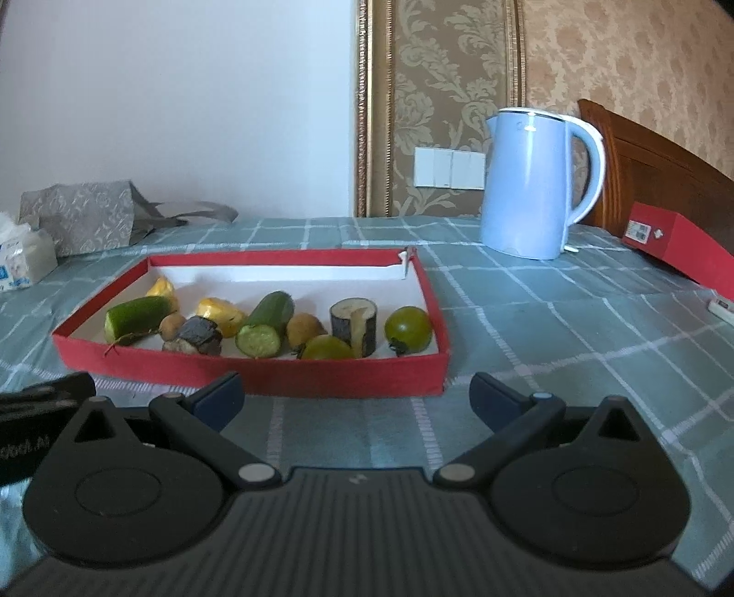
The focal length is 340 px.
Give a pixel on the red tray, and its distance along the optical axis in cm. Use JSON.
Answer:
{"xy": [257, 374], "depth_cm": 19.9}

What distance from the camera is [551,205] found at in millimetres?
451

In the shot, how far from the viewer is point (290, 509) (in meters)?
0.047

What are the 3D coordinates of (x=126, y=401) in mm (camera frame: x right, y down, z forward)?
(-163, 76, 192)

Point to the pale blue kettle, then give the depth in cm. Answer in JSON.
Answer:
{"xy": [528, 184], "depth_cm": 45.2}

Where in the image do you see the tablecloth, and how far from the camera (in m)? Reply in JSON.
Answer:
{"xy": [528, 312], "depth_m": 0.320}

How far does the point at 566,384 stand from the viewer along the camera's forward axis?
0.218m

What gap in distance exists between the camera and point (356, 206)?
0.728m

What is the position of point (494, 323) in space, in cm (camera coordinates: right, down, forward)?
(12.9, 2.9, 30.3)

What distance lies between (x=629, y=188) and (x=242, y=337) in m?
1.027

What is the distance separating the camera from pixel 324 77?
0.679 m

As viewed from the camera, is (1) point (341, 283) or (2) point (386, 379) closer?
(2) point (386, 379)

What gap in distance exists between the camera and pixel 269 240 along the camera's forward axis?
0.515 meters

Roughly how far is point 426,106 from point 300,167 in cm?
32.3

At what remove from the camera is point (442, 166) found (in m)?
0.715

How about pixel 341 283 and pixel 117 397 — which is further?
pixel 341 283

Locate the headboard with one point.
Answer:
(652, 166)

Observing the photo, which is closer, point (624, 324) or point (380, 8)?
point (624, 324)

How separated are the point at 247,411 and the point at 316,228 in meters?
0.430

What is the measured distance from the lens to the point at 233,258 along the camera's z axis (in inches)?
14.47

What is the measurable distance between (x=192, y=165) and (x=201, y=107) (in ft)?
0.473
